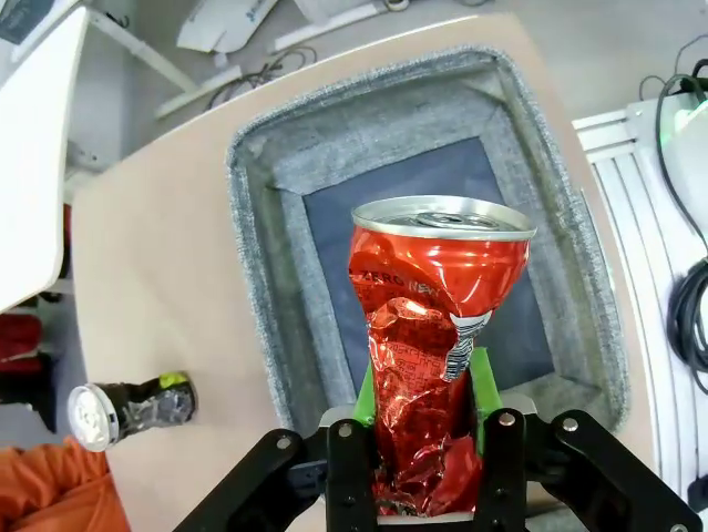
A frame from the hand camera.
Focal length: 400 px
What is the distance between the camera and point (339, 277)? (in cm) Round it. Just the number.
33

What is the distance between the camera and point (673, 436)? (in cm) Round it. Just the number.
35

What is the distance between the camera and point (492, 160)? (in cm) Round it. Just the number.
31

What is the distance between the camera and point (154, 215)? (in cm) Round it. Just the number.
41

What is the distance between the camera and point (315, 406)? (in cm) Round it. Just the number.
30

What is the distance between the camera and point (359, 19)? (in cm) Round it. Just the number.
141

